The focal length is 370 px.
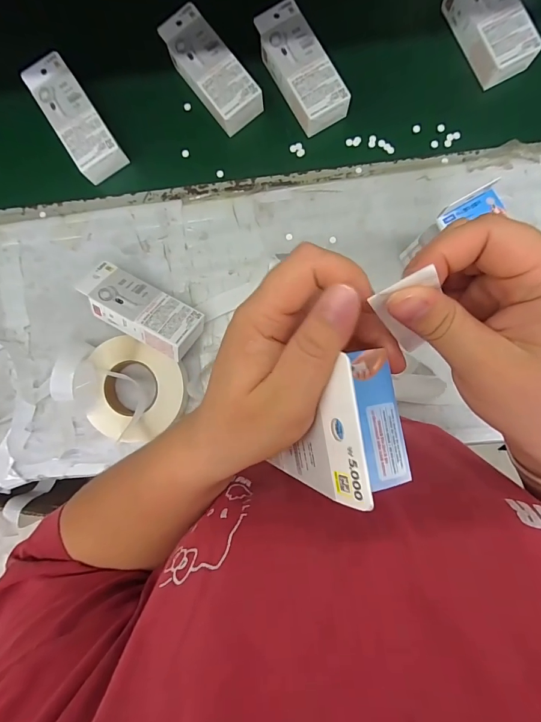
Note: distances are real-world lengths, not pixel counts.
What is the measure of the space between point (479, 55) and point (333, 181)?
276 mm

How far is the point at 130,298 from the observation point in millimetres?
522

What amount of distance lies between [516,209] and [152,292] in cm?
54.9

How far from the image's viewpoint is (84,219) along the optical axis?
1.944 ft

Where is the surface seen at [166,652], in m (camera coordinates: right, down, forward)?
(-0.047, 0.131, 0.166)

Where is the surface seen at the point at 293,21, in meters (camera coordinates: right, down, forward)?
(0.034, -0.497, 0.541)

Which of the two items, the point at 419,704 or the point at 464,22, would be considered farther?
the point at 464,22

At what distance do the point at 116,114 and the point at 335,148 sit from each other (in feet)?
1.167

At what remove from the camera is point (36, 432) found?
0.591 metres

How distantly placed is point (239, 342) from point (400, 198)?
50.0 centimetres

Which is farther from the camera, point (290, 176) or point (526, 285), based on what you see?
point (290, 176)

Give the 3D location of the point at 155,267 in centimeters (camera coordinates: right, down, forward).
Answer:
(-17.8, -14.6, 57.5)

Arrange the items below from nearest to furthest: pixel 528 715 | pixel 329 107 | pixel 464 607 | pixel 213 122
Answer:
pixel 528 715
pixel 464 607
pixel 329 107
pixel 213 122

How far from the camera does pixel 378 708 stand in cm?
14.4

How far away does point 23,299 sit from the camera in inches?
23.36

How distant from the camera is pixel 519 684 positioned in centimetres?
14.1

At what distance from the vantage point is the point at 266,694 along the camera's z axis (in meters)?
0.149

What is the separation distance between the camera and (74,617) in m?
0.202

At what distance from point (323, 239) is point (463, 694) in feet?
1.726

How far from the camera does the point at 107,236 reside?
584mm

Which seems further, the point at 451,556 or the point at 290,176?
the point at 290,176

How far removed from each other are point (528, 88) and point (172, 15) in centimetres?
55.3

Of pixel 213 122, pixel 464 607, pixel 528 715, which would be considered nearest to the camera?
pixel 528 715
